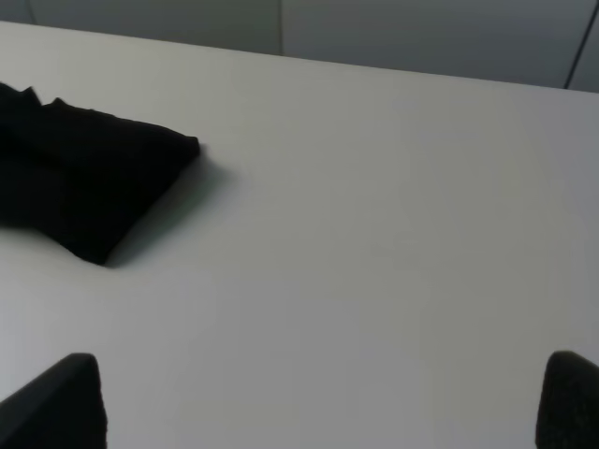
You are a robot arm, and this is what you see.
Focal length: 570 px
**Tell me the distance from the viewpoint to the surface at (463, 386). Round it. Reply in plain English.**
Relative to the camera, the surface at (463, 386) sits at a depth of 0.40 m.

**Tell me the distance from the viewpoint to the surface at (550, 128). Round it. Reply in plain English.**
Relative to the camera, the surface at (550, 128) sits at a depth of 0.58 m.

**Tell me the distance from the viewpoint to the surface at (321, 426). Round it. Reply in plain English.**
Relative to the camera, the surface at (321, 426) sits at a depth of 0.38 m.

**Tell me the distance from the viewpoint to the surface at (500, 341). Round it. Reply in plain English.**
Relative to the camera, the surface at (500, 341) sits at a depth of 0.42 m.

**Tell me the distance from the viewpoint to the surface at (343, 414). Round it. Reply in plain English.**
Relative to the camera, the surface at (343, 414) sits at a depth of 0.39 m.

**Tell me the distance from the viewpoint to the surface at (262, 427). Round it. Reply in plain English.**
Relative to the camera, the surface at (262, 427) sits at a depth of 0.38 m.

